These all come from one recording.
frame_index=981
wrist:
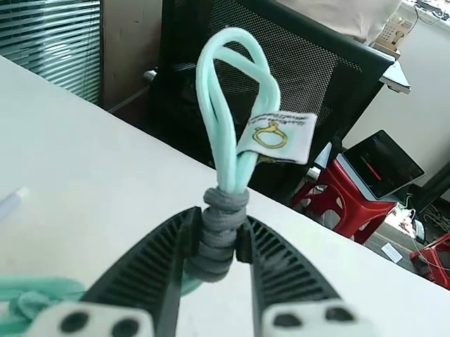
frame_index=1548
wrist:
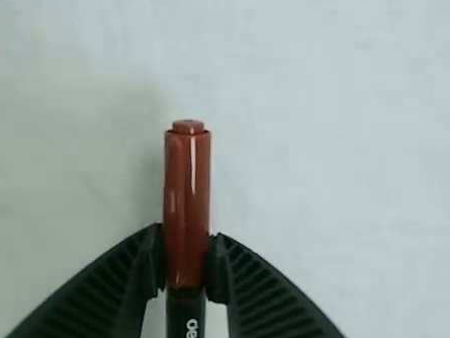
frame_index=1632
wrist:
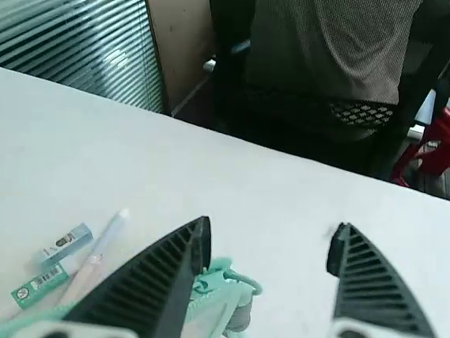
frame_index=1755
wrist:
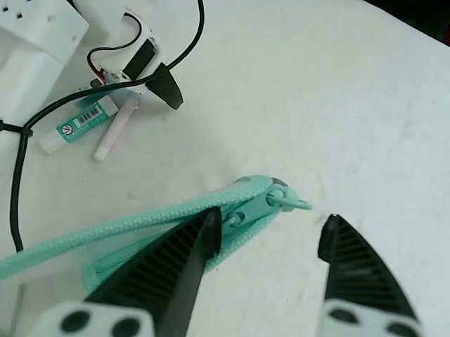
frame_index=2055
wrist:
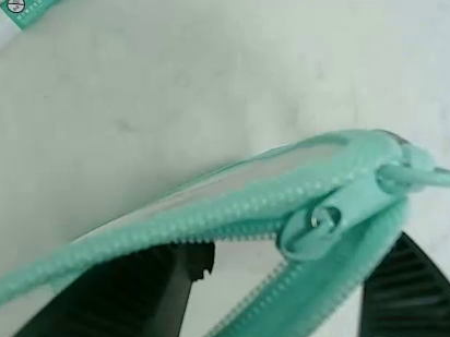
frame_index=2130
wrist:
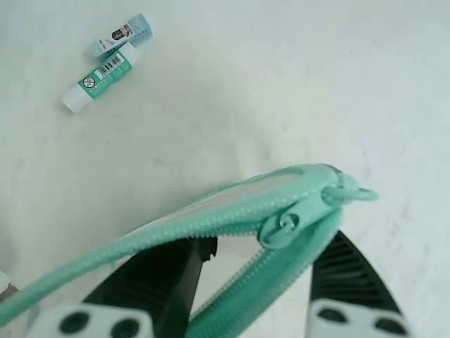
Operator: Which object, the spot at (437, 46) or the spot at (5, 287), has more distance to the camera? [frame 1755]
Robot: spot at (437, 46)
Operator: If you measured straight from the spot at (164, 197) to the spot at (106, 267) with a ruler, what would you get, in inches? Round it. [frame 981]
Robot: 5
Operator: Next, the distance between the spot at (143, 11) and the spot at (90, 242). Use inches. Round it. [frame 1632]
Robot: 40
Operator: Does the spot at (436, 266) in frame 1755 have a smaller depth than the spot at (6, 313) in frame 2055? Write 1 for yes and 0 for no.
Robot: 0
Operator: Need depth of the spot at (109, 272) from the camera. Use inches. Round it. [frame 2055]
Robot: 4
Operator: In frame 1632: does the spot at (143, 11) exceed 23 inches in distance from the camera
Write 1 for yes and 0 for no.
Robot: 1
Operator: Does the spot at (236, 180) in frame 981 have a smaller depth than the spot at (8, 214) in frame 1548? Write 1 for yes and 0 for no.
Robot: 1
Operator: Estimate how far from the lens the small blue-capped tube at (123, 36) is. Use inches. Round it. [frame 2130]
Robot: 11
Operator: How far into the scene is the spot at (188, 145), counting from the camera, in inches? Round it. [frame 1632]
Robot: 21
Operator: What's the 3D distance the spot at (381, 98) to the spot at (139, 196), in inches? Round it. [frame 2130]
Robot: 10
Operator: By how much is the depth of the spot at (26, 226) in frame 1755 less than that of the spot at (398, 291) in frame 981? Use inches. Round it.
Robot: 6
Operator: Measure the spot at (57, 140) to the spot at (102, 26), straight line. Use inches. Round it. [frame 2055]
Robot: 3
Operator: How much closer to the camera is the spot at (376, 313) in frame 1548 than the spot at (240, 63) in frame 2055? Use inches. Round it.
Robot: 5
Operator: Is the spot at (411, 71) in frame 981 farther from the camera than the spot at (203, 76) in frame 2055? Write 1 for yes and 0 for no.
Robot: 1
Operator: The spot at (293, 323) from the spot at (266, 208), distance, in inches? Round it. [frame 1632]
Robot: 6
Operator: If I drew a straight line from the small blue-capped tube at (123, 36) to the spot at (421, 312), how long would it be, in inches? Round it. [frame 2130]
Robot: 14
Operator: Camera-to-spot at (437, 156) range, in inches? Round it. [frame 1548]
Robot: 6
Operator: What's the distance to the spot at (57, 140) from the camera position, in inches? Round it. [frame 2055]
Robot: 11
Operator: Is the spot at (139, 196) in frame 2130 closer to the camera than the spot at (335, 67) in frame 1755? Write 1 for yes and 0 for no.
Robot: 1
